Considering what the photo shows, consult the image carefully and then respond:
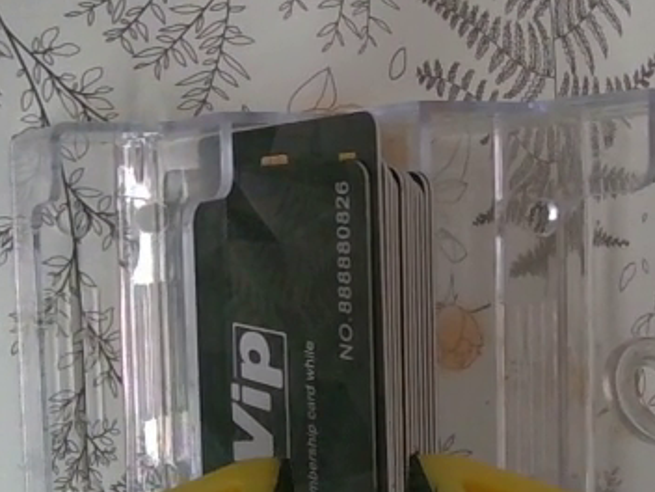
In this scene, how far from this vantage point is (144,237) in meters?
0.165

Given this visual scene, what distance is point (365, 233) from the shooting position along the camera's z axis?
107 mm

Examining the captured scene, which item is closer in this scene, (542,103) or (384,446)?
(384,446)

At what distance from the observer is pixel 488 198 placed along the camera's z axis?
0.207 metres

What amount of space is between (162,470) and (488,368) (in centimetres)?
9.5

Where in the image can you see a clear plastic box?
(581, 269)

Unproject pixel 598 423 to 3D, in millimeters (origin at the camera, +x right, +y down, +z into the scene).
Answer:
(86, 57, 232)

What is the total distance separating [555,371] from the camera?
223 millimetres

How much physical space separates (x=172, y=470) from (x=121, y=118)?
8.2 centimetres

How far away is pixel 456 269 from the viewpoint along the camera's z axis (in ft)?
0.669

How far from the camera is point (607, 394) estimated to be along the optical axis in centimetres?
23.3

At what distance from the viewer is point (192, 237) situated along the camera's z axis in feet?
0.445

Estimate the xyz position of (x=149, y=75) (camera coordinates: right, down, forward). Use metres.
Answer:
(-0.040, -0.039, 0.165)

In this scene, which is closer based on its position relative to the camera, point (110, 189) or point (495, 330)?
point (110, 189)

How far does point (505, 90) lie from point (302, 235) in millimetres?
115

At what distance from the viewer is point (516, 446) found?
21.8 cm

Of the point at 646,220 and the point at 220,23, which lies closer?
the point at 220,23

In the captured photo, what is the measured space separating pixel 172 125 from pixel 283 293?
0.064 m
